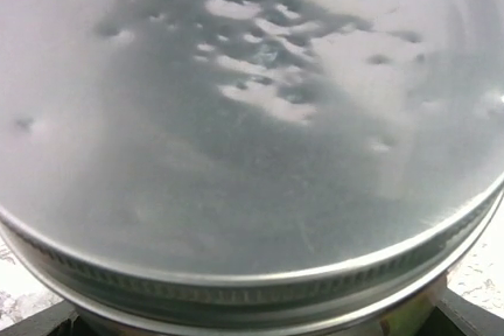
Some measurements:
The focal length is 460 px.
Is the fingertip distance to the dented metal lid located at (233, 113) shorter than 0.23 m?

Yep.

